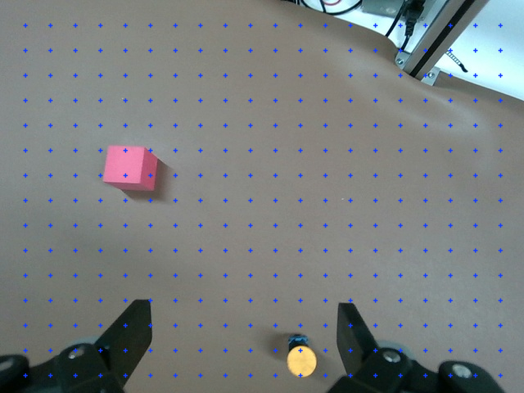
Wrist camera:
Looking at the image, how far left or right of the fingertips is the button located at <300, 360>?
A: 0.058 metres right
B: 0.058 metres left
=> A
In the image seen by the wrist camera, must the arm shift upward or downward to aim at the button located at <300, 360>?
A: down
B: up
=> A
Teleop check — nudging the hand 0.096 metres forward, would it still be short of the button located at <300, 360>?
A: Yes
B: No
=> A
